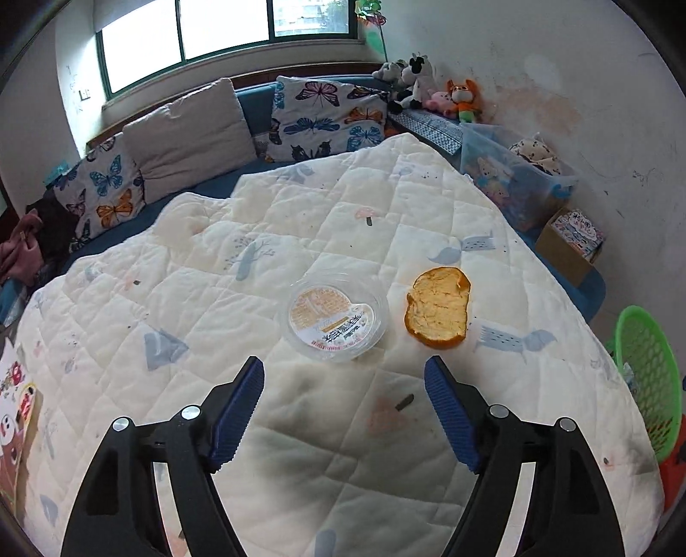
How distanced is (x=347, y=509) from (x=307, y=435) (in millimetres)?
54

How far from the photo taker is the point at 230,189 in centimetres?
99.7

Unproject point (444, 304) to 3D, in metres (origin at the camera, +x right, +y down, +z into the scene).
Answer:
(0.078, 0.010, 0.190)

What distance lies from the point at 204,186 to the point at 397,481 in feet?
4.221

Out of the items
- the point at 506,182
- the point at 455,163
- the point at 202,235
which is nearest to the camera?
the point at 202,235

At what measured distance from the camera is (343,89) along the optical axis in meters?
1.040

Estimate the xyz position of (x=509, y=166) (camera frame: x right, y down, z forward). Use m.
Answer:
(0.545, -0.408, 0.656)

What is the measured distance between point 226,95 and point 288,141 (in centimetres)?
40.3

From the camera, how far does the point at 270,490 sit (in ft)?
0.398

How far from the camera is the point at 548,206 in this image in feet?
2.102

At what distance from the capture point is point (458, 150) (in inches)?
35.33

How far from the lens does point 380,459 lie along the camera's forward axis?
135 mm

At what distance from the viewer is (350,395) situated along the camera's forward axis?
16.2 centimetres

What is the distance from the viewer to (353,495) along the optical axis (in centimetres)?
12.1

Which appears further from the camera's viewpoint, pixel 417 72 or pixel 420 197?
pixel 417 72

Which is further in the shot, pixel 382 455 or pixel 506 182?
pixel 506 182

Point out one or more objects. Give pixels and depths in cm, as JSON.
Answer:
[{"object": "peel", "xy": [438, 311], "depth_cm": 18.7}, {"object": "quilt", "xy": [300, 450], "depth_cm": 13.9}]

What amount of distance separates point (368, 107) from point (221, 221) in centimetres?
121.2
